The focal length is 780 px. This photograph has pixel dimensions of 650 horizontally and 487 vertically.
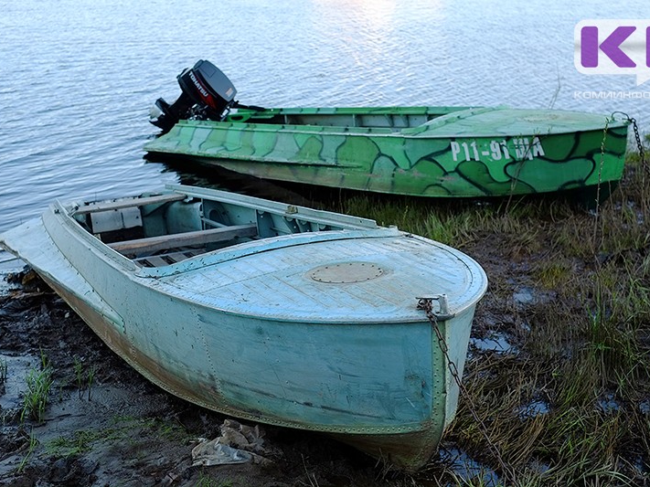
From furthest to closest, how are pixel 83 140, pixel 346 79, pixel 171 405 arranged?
pixel 346 79 → pixel 83 140 → pixel 171 405

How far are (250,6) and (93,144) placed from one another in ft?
64.9

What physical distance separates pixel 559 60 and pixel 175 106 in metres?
10.7

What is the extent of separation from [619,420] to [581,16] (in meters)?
23.3

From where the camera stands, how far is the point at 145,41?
2350 centimetres

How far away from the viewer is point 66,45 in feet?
73.7

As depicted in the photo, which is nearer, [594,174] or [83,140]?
[594,174]

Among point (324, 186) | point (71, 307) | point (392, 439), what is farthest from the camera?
point (324, 186)

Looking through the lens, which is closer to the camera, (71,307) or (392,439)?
(392,439)

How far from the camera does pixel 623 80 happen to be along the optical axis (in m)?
17.7

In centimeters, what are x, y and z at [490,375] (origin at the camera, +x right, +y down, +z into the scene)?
(114, 90, 539)

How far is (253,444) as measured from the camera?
4678mm

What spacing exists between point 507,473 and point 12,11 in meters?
30.0

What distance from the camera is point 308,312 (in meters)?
4.20

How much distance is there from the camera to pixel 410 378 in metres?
4.06

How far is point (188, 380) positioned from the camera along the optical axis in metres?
5.00

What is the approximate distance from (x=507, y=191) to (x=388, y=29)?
63.9 ft

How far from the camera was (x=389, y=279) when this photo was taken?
15.0ft

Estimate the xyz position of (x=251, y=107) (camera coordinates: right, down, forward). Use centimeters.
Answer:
(-122, -227, 1307)

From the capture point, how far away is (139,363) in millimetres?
5602

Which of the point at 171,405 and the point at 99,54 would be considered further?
the point at 99,54

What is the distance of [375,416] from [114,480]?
157 cm

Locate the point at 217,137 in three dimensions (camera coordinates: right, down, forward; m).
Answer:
(-1.66, -1.63, 12.07)
